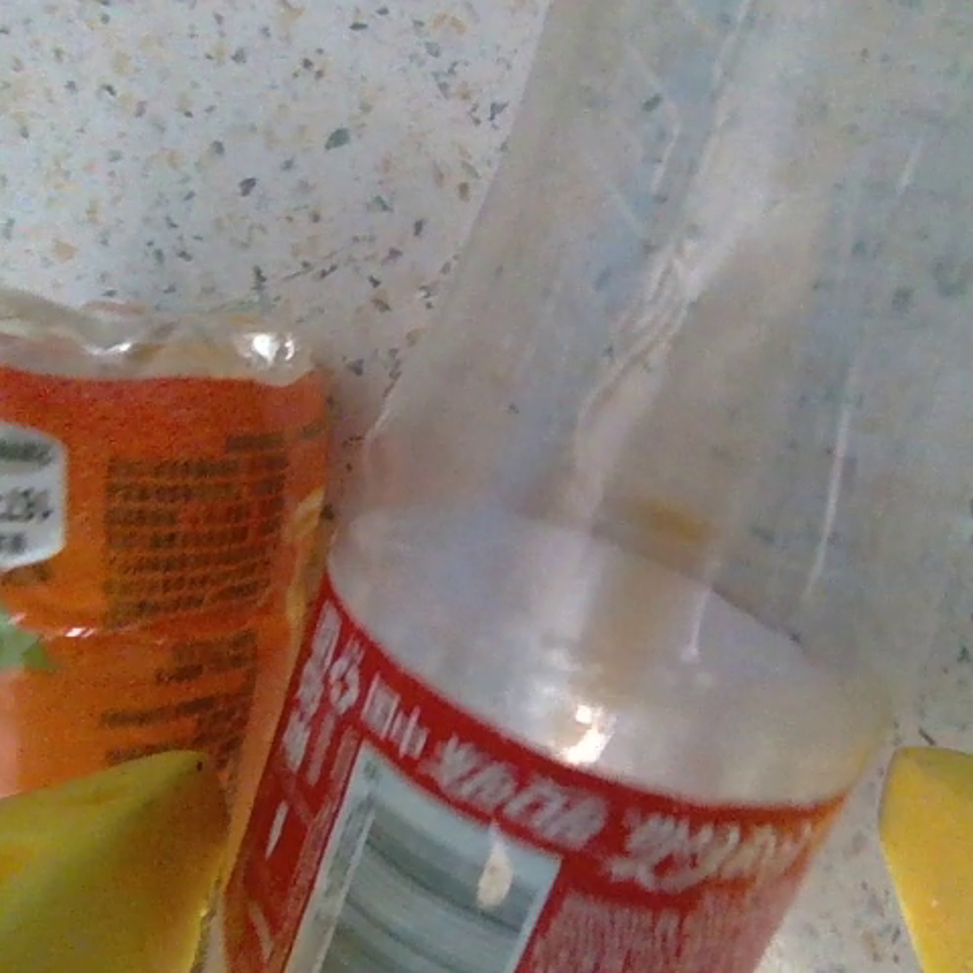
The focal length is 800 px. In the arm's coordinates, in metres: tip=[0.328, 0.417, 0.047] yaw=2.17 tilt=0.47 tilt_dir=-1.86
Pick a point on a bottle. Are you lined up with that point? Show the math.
Bottle: pixel (623, 619)
Where the gripper would land: (550, 789)
Gap right in the image ≈ 0.012 m
Gap up in the image ≈ 0.025 m
Image right, in the arm's axes = (cos(yaw), sin(yaw)) = (cos(2.17), sin(2.17)) = (-0.564, 0.826)
Image up, in the arm's axes = (-sin(yaw), cos(yaw)) = (-0.826, -0.564)
Move = gap right × image right + gap up × image up = 0.012 × (-0.564, 0.826) + 0.025 × (-0.826, -0.564) = (-0.027, -0.004) m
Goal = tip + move = (0.328, 0.417) + (-0.027, -0.004) = (0.301, 0.413) m
Length of the move = √((-0.027)² + (-0.004)²) = 0.027 m
Lined up (within 0.02 m)? 0.027 ≥ 0.02, so no
